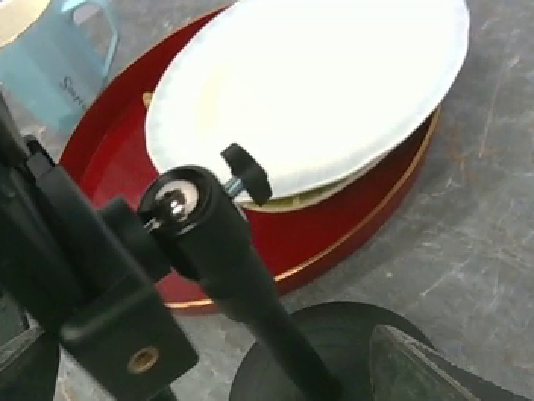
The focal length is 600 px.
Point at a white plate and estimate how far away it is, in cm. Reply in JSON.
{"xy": [326, 64], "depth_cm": 40.1}
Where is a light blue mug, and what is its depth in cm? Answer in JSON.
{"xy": [47, 61], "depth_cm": 47.5}
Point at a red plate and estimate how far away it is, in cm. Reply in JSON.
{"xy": [301, 243], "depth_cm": 34.9}
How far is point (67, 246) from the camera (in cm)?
14.0
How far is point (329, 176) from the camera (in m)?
0.30
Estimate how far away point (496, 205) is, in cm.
32.5
